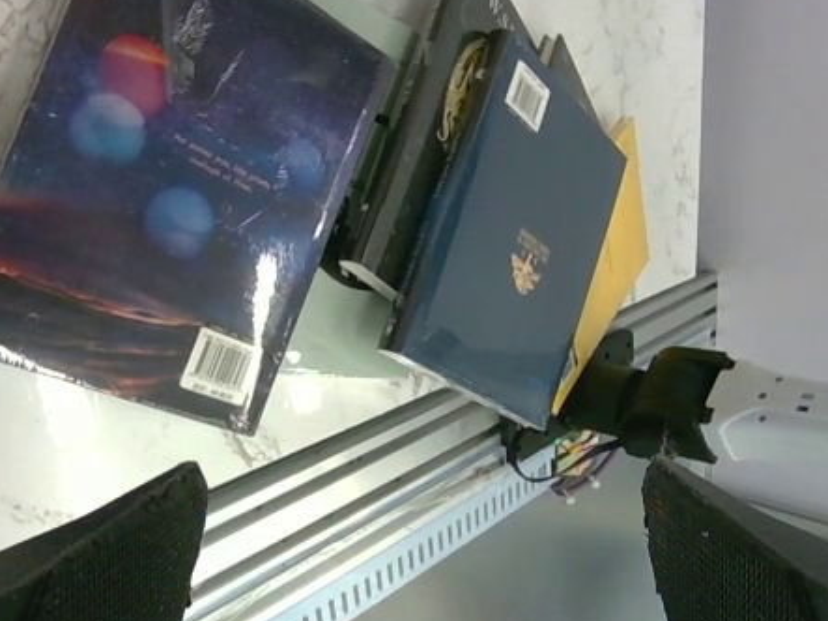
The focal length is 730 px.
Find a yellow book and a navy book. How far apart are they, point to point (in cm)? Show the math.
Yellow book: pixel (627, 245), depth ~ 66.1 cm
Navy book: pixel (141, 264), depth ~ 33.6 cm
Offset across the image ~ 32.0 cm
Depth offset = 66.1 - 33.6 = 32.5 cm
Total distance = sqrt(offset across the image**2 + depth offset**2) = sqrt(32.0**2 + 32.5**2) = 45.6 cm
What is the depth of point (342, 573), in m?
0.506
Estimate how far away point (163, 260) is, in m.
0.342
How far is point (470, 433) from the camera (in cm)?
58.3
